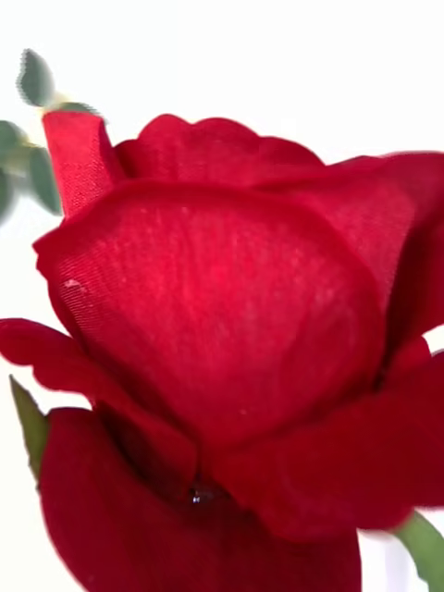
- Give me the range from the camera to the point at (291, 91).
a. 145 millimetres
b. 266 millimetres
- b
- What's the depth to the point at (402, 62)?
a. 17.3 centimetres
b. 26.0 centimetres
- b
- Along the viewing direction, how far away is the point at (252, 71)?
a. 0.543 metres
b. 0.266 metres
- b
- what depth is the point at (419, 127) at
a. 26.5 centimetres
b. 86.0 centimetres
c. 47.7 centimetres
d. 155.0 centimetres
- a
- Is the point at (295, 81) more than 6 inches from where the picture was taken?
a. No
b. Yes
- b
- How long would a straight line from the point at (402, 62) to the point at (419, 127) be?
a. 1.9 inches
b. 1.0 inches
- a
